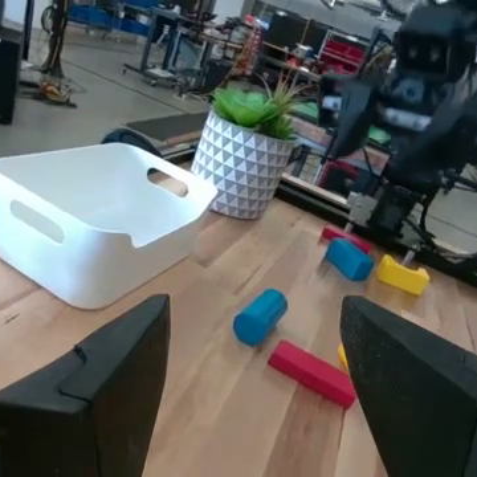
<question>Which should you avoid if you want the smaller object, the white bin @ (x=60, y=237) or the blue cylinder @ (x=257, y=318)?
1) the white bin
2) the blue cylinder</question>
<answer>1</answer>
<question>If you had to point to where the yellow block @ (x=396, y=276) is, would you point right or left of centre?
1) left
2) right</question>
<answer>2</answer>
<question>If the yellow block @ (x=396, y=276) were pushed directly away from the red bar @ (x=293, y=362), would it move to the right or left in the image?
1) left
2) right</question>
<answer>2</answer>
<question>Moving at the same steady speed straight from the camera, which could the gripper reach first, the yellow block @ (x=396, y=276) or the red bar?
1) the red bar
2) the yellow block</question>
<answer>1</answer>
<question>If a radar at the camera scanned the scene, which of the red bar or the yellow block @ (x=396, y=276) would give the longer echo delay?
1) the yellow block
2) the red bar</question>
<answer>1</answer>
